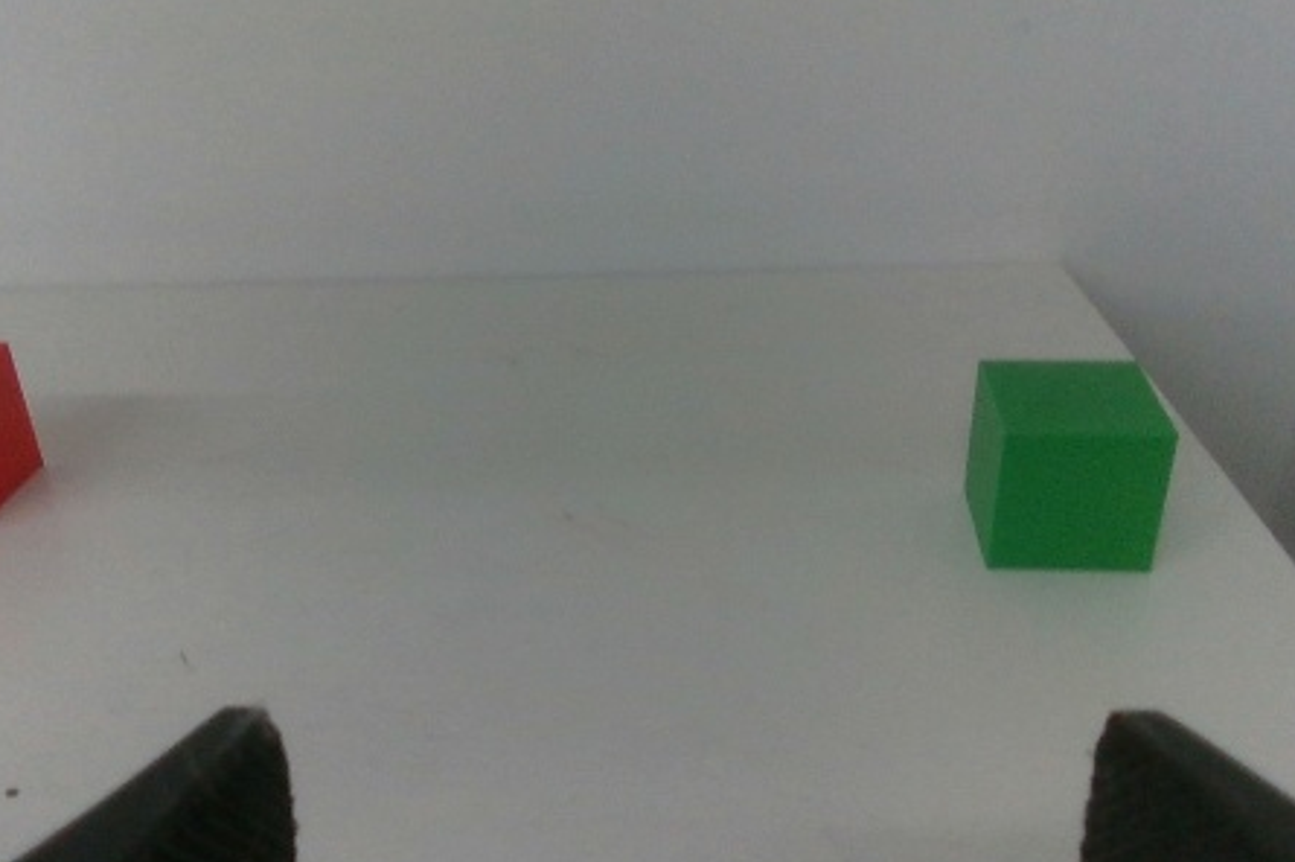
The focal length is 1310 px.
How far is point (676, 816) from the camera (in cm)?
33.0
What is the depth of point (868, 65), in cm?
59.1
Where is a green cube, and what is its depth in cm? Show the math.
Location: (1069, 467)
Endpoints: (1068, 568), (1073, 361)
Size in the image = sqrt((1073 - 1068)**2 + (568 - 361)**2) = 207 px
Physical size ~ 6.8 cm
Distance = focal length * physical size / size in the image = 1310 * 6.8 / 207 = 43.0 cm
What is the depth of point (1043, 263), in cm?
63.7
